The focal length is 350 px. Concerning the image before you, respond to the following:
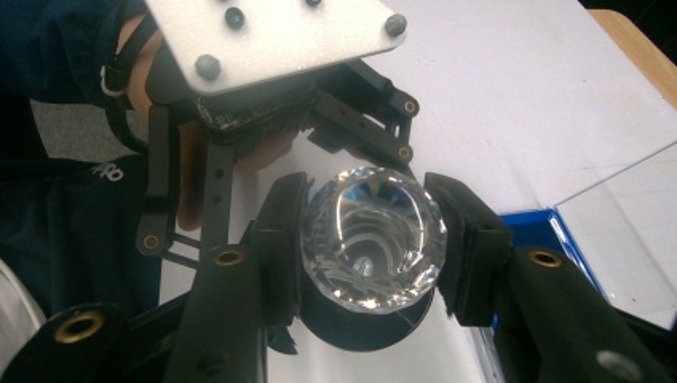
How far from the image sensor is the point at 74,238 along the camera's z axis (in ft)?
0.81

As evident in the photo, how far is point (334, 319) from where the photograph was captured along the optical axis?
0.09 meters

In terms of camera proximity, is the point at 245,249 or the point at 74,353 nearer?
the point at 74,353

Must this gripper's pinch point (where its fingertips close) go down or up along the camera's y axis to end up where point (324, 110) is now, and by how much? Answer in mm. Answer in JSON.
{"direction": "up", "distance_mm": 40}

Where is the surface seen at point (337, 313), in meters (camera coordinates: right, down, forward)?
(0.000, 0.031, 0.088)

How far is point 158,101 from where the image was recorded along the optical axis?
4.93 inches

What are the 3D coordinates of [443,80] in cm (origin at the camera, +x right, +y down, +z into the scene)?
(10.3, -10.8, 33.9)

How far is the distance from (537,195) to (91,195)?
13.88 inches

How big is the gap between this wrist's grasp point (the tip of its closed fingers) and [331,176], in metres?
0.15

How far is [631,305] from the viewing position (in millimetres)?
239

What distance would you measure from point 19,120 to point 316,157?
262 millimetres

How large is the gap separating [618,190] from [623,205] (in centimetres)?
1.4

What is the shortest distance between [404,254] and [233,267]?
0.127ft

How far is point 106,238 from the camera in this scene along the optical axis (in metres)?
0.25

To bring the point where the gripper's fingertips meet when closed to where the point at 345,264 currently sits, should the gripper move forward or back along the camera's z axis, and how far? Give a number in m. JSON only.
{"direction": "back", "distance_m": 0.031}

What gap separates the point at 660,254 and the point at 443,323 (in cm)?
19.1

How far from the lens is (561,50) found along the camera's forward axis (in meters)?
0.39

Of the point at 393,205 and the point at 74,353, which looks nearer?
the point at 74,353

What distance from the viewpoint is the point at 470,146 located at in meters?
0.30

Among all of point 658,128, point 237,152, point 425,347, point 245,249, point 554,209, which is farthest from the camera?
point 658,128

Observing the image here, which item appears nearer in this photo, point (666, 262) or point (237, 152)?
point (237, 152)

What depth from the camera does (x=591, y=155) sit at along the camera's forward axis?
31.1 centimetres

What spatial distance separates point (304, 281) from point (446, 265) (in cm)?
3.5

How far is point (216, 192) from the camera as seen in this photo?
12.9 cm

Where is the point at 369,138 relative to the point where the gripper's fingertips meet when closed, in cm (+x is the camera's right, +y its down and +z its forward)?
(0.5, -3.0, 3.8)

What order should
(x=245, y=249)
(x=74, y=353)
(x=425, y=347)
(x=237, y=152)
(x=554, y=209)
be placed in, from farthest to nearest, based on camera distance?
(x=554, y=209) > (x=425, y=347) > (x=237, y=152) > (x=245, y=249) > (x=74, y=353)

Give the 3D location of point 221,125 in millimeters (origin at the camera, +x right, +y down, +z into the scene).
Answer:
(-43, -24, 128)
